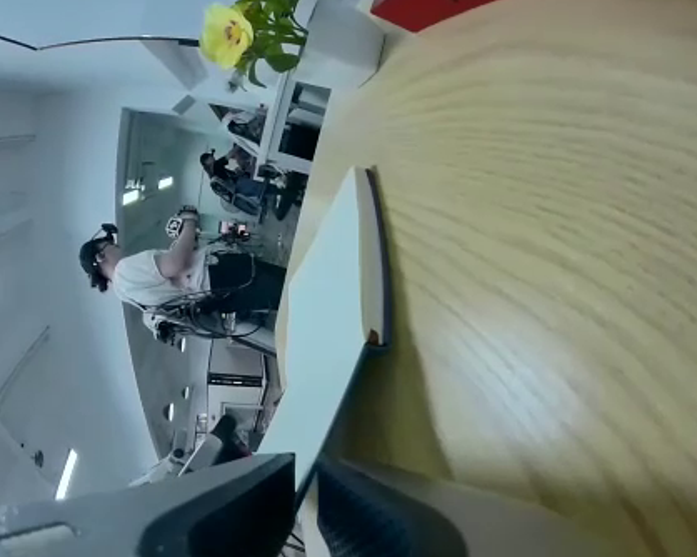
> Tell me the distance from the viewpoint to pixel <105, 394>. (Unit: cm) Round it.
273 cm
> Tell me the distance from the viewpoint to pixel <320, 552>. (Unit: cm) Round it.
16 cm
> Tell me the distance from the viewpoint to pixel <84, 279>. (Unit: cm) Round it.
213 cm
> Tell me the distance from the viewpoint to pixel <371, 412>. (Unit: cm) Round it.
15 cm
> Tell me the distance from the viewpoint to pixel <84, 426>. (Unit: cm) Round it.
272 cm
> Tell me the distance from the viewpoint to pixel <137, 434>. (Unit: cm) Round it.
328 cm
